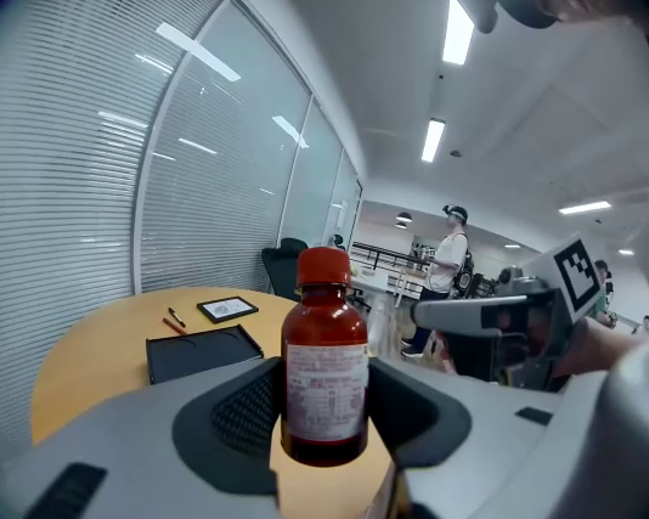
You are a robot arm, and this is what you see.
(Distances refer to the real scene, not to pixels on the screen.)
- d(pixel (463, 185), pixel (428, 240)): 5.4 ft.
- pixel (430, 181) observed depth: 11.7 ft.
- pixel (361, 106) camera distance: 8.1 ft.
- pixel (463, 185) behind pixel (246, 167) (depth): 7.6 ft.
- nearer item, pixel (428, 240) vs pixel (344, 108): Pixel (344, 108).
- measured depth of pixel (270, 253): 4.6 ft.
